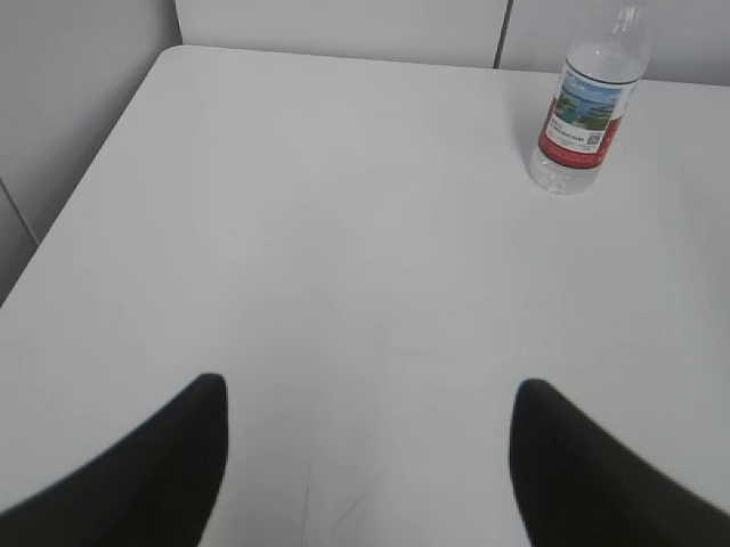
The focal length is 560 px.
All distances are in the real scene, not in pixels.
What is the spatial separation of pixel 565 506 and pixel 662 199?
51.9 cm

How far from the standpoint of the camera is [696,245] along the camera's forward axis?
49.6cm

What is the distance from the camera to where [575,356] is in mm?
409

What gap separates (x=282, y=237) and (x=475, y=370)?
0.195 meters

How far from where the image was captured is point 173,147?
556 mm

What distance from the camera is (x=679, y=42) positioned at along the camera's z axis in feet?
2.282

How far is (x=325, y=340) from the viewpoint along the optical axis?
408 millimetres

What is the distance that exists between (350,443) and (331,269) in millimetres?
148

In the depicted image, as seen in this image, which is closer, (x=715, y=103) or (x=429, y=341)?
(x=429, y=341)

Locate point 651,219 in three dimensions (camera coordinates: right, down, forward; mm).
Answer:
(261, -32, 514)

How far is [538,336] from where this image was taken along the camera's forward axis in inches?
16.51

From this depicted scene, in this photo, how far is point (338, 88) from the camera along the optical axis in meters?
0.651

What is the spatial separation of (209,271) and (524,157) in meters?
0.334

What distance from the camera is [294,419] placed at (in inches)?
14.37

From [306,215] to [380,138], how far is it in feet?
0.462

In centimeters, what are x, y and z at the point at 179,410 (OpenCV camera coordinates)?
(-3.2, 2.7, 9.8)

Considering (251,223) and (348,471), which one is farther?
(251,223)

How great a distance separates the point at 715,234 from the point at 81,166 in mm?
615

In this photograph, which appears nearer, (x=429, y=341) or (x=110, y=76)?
(x=429, y=341)

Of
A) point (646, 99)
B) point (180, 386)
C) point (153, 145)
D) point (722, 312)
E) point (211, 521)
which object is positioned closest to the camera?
point (211, 521)

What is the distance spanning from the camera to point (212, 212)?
0.495 metres

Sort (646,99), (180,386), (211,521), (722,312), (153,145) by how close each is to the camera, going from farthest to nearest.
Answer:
(646,99) > (153,145) > (722,312) > (180,386) > (211,521)

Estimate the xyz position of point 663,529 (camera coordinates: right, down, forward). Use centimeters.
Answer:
(3.6, 3.3, 6.8)
